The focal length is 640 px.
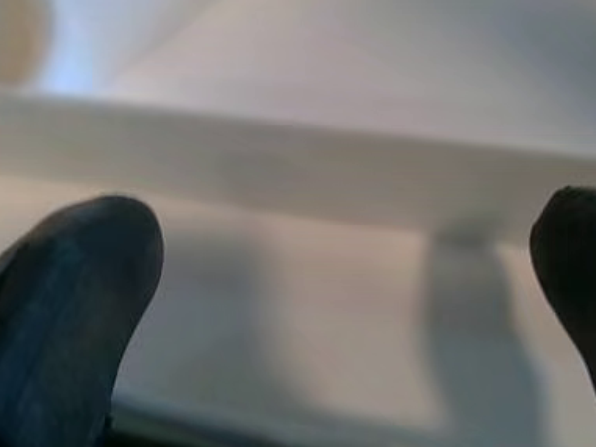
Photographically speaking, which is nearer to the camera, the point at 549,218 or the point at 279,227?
the point at 549,218

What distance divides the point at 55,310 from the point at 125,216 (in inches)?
0.93

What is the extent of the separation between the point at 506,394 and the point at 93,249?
3.04 inches

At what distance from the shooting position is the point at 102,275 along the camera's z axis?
83mm

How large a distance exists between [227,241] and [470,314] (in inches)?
2.05

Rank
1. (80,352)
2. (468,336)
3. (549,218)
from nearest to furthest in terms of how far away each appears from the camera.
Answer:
(80,352) < (549,218) < (468,336)

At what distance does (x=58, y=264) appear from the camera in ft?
0.224

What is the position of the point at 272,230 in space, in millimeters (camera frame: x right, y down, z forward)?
(-6, 1, 139)

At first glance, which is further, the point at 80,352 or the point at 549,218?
the point at 549,218

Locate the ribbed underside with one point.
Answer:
(416, 27)

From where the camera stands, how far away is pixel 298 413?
11.9 centimetres

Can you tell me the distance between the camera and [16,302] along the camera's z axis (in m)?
0.061

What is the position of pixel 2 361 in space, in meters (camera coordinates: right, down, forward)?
(-0.028, 0.013, 0.061)

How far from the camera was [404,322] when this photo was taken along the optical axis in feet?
0.412

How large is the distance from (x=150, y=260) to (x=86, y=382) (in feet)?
0.073

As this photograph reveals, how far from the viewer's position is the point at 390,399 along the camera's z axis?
4.63 inches

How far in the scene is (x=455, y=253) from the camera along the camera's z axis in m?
0.132

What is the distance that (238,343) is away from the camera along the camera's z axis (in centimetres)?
12.6
